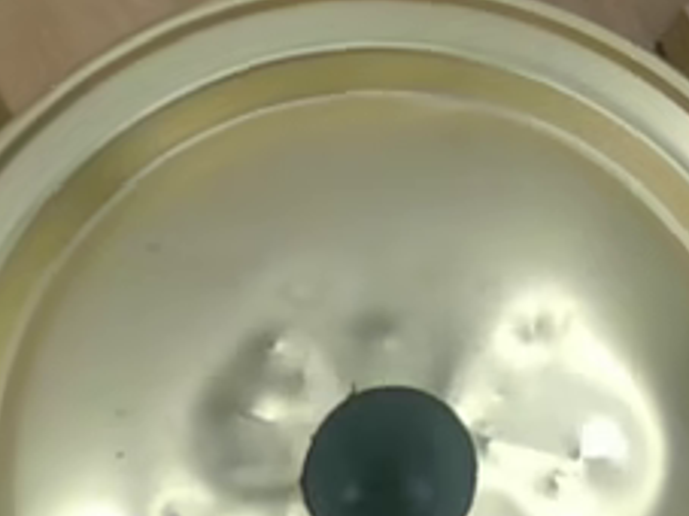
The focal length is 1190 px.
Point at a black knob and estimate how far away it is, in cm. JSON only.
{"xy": [390, 468], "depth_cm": 16.9}
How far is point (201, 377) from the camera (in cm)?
19.7
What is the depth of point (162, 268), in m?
0.20
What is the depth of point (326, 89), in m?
0.21
